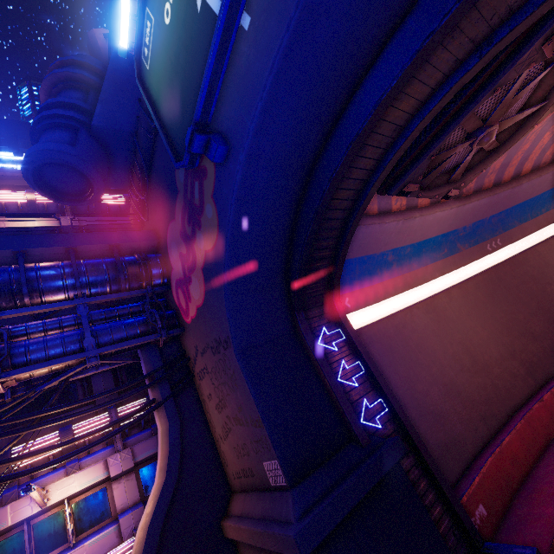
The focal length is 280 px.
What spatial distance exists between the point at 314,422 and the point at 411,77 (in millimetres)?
9399

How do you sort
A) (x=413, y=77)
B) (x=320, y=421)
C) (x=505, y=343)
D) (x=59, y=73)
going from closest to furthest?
(x=413, y=77) < (x=320, y=421) < (x=59, y=73) < (x=505, y=343)

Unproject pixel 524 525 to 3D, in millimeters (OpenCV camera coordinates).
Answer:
(7744, 7771, 8680)

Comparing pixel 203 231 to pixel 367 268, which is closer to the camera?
pixel 203 231

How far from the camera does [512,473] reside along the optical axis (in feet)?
34.5

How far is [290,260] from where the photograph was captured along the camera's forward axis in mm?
9805

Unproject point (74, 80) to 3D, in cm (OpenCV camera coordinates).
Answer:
(-914, -886, 1252)

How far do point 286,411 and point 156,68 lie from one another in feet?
36.8

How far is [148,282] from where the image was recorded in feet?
40.8

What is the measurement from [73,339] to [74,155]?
6738 millimetres

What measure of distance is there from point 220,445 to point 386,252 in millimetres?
11151

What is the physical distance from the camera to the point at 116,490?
11.5 meters

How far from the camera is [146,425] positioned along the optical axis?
13258mm

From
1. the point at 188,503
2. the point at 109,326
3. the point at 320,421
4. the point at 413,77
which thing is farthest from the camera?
the point at 109,326

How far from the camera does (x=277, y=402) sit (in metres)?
8.27

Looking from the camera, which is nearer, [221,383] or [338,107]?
[338,107]

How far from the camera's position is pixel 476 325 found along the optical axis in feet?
49.7

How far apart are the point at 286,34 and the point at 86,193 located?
10.4 metres

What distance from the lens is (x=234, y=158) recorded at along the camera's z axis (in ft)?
23.1

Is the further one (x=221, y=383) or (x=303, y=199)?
(x=221, y=383)

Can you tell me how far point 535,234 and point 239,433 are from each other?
77.7 feet

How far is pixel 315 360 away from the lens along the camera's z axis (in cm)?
951

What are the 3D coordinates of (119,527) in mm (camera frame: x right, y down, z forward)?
(-6057, 9662, 10680)
